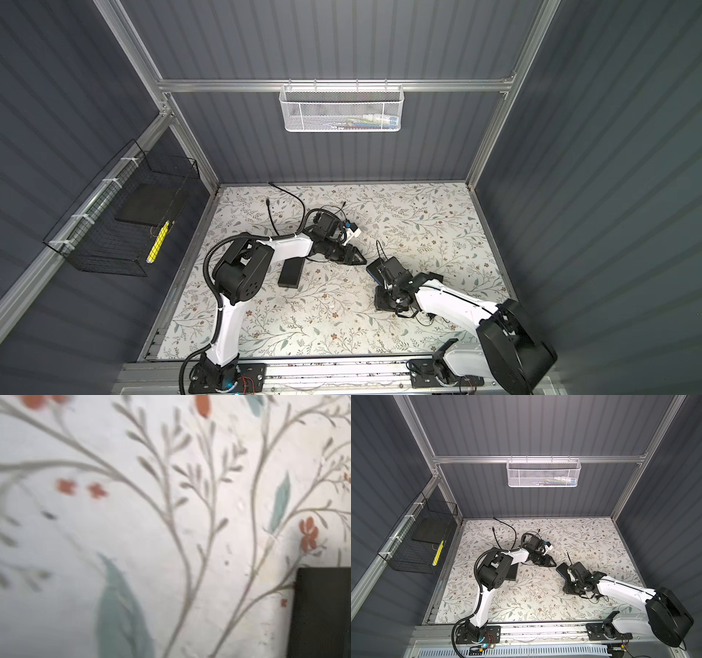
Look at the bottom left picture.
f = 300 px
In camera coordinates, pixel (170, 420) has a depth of 10 centimeters.
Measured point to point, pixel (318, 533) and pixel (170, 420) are 8 centimeters apart.
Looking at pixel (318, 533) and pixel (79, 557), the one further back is pixel (318, 533).
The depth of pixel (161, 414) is 10 centimeters.
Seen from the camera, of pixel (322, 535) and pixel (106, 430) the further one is pixel (322, 535).
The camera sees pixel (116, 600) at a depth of 9 centimeters.
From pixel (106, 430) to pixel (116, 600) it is 4 centimeters.
